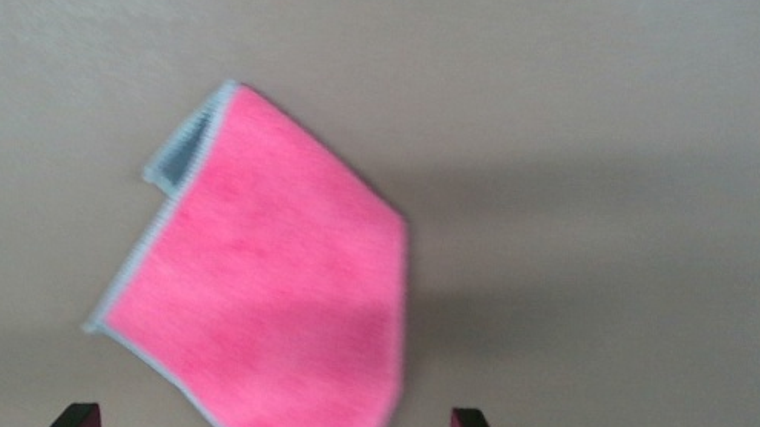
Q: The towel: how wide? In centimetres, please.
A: ~16.4cm
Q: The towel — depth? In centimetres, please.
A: ~31.8cm
